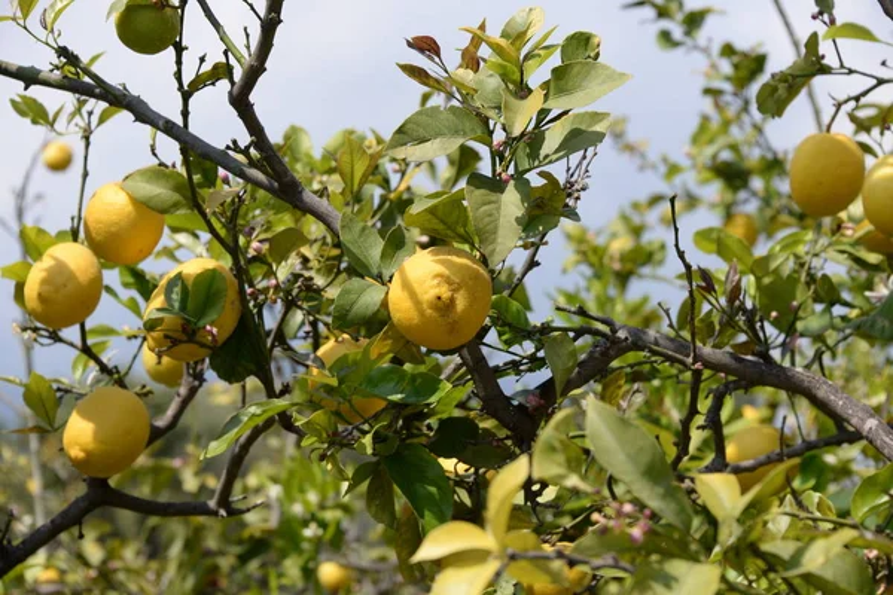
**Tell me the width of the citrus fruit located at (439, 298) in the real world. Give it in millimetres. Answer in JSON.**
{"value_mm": 67}

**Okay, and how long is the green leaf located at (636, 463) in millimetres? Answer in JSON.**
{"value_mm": 92}

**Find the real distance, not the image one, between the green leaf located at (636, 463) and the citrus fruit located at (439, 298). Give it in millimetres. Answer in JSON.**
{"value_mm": 194}

